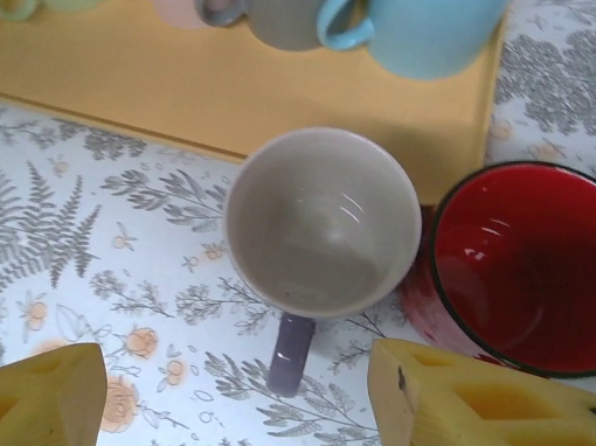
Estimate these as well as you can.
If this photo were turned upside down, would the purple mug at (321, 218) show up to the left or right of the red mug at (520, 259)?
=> Right
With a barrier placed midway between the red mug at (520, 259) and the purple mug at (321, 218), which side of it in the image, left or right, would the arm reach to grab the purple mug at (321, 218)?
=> Left
